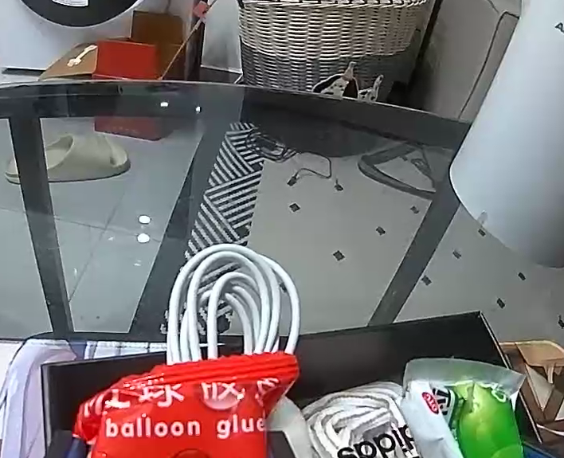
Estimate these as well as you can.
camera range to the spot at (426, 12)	51.0 inches
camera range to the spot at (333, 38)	38.2 inches
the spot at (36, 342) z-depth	8.4 inches
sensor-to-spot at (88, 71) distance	40.3 inches
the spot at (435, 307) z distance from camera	12.0 inches
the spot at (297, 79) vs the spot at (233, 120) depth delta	23.4 inches
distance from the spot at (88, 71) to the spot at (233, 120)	29.6 inches
